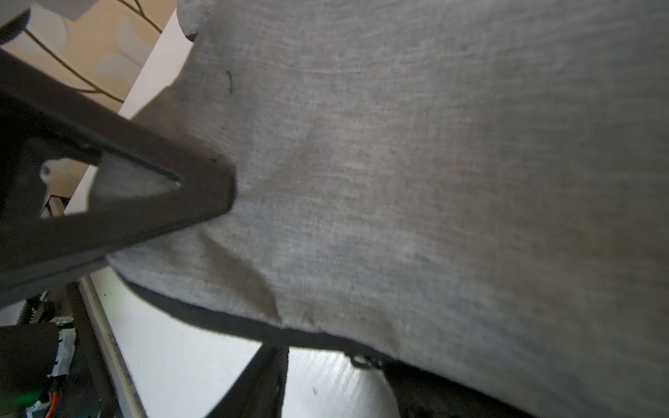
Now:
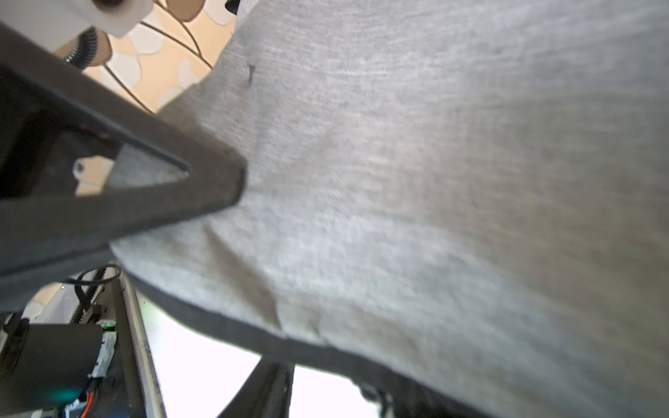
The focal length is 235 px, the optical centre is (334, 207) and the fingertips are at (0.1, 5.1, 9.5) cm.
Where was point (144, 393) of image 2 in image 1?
[114, 386]
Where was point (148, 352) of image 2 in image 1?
[114, 345]
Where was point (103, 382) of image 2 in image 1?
[66, 380]
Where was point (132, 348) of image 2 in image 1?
[96, 343]
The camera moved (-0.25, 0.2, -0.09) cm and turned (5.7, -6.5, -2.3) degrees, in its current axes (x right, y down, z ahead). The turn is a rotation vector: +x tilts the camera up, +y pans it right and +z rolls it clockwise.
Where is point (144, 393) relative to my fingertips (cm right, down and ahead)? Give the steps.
In image 1: (114, 386)
Lens distortion: small
Corrected for the turn = (114, 386) rotated by (-5.7, 6.5, 2.3) degrees = (138, 397)
Parallax in x = 138 − 144 = -6 px, too small to triangulate
Estimated depth ≈ 19.7 cm
Right of the camera ≈ -16.1 cm
Down from the camera ≈ 14.6 cm
From the fingertips = (right, down, depth) − fingertips = (-16.1, 14.6, 19.7) − (0.1, 5.1, 9.5) = (-16.2, 9.5, 10.2) cm
Is that point where the fingertips would close? no
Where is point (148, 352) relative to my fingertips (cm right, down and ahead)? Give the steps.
In image 1: (114, 345)
Lens distortion: small
Corrected for the turn = (114, 345) rotated by (-5.7, 6.5, 2.3) degrees = (143, 355)
Parallax in x = 143 − 148 = -5 px, too small to triangulate
Estimated depth ≈ 22.2 cm
Right of the camera ≈ -17.7 cm
Down from the camera ≈ 12.9 cm
From the fingertips = (right, down, depth) − fingertips = (-17.7, 12.9, 22.2) − (0.1, 5.1, 9.5) = (-17.8, 7.8, 12.7) cm
Is that point where the fingertips would close? no
